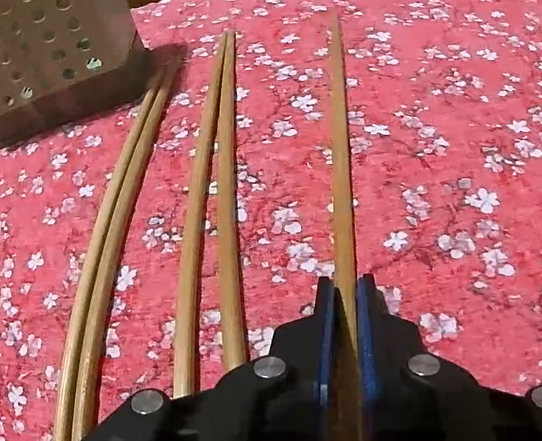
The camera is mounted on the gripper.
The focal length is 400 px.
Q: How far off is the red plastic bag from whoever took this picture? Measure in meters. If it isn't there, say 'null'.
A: null
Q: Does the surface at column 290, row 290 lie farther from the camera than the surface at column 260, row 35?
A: nope
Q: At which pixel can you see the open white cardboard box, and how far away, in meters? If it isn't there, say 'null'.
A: null
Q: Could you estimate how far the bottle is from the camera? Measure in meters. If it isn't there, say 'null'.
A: null
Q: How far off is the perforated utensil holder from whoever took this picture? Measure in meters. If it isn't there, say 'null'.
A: around 0.174 m
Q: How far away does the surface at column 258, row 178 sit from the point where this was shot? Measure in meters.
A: around 0.169 m
